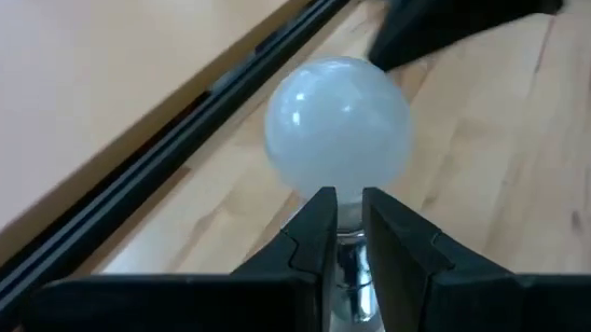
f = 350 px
The black frame rail right of the gripper? No.
to point at the bulb how must the gripper move in left right and up down
Roughly is fine. Tell me briefly. Go 3mm left and 22mm up.
Determine if the end effector, advanced 260mm along its pointing direction, would still be short of the black frame rail. No.
Looking through the gripper camera, what's the vertical distance between the gripper's aim line and the black frame rail? Roughly is fine. Tell me briefly. You need 93mm down.
Tool tip moves 30mm along its heading. Still short of the bulb afterwards? No.
